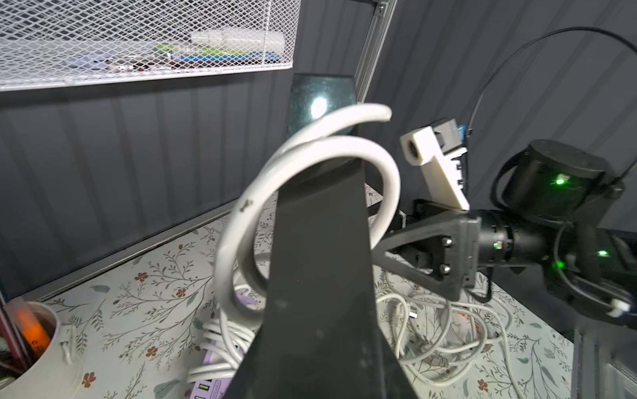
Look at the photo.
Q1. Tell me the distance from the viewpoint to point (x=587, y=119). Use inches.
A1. Approx. 19.2 in

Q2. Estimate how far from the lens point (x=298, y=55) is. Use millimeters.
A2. Approx. 552 mm

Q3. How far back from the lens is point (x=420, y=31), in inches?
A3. Approx. 24.4 in

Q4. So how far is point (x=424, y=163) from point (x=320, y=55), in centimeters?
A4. Approx. 44.3 cm

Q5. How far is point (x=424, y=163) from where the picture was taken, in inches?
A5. Approx. 10.6 in

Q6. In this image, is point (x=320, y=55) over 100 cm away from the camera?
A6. No

